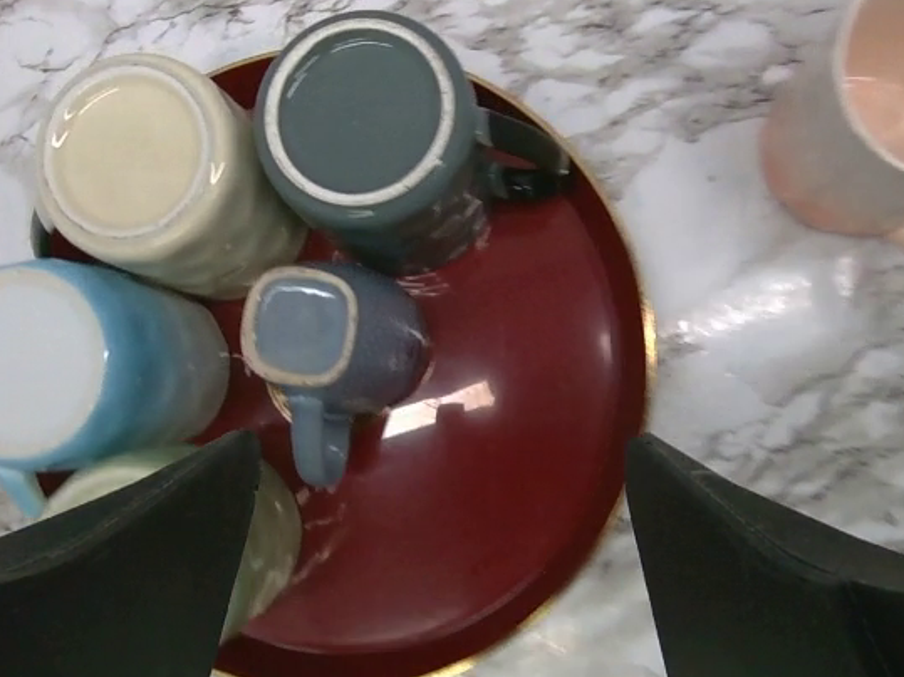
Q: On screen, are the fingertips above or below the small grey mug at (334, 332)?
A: below
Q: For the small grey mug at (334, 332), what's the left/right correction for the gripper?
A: left: 4.1 cm
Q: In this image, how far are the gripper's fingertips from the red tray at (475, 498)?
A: around 17.3 cm
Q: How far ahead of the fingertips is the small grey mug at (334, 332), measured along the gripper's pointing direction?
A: around 7.8 cm
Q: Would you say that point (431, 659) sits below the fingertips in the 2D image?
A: yes
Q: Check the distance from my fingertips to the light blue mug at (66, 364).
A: around 17.2 cm
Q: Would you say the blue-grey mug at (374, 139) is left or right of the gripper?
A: left
